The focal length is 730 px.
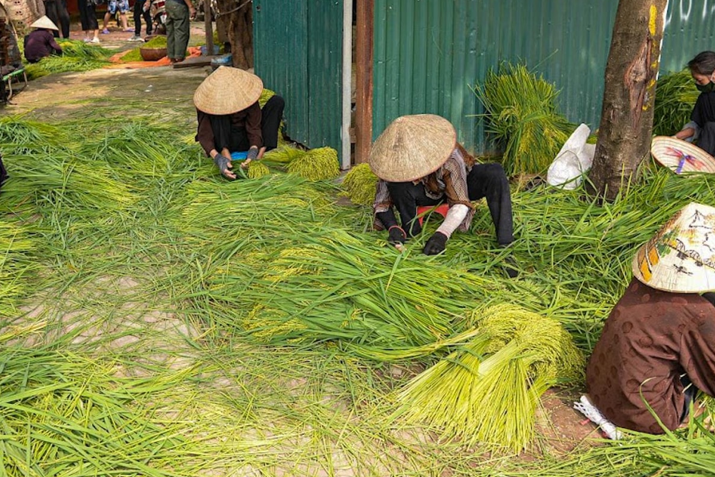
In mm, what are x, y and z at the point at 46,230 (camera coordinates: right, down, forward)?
(-1898, -51, 4313)

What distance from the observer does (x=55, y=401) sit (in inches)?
109

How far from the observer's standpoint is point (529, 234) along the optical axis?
406 cm

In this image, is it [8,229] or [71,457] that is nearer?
[71,457]

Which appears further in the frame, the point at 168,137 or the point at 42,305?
the point at 168,137

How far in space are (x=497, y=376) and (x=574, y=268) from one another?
1220 mm

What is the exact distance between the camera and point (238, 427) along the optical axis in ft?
8.99

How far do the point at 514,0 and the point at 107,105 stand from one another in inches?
182

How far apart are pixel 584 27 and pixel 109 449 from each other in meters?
5.55

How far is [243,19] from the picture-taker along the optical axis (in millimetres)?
9237

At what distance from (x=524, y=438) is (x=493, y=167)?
1.70 meters

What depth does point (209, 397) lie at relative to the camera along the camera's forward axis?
9.60 ft

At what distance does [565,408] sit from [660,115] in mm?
4357

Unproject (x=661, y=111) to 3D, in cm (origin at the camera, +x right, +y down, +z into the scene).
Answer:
(267, -112, 652)

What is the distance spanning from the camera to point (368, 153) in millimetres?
5582

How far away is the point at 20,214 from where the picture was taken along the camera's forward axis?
4.48m

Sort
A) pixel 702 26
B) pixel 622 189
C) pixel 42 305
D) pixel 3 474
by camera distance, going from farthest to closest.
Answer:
pixel 702 26, pixel 622 189, pixel 42 305, pixel 3 474

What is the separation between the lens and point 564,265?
3901 millimetres

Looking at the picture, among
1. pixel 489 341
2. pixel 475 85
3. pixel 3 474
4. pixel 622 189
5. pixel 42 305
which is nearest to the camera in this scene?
pixel 3 474

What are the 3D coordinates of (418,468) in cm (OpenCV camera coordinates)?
(21, 82, 263)

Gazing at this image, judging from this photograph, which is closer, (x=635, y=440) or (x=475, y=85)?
(x=635, y=440)

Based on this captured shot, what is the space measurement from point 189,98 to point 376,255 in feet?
17.7

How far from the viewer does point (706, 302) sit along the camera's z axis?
2.53 m
